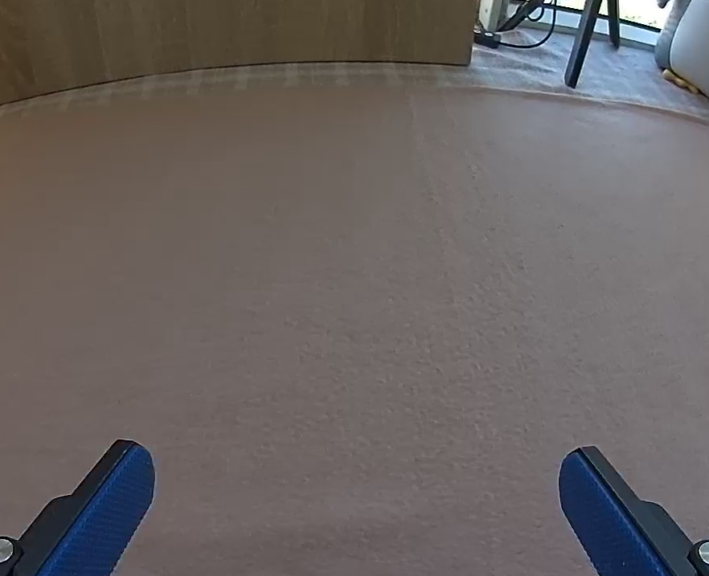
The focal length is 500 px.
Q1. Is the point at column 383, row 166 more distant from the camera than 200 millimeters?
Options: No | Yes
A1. Yes

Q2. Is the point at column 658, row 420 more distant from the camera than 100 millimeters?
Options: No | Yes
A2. Yes

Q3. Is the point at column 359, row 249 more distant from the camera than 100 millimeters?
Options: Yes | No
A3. Yes

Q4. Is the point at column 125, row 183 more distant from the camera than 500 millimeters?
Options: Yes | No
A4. No

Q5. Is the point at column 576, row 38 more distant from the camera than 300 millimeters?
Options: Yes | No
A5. Yes

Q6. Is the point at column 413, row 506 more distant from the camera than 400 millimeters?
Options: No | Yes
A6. No

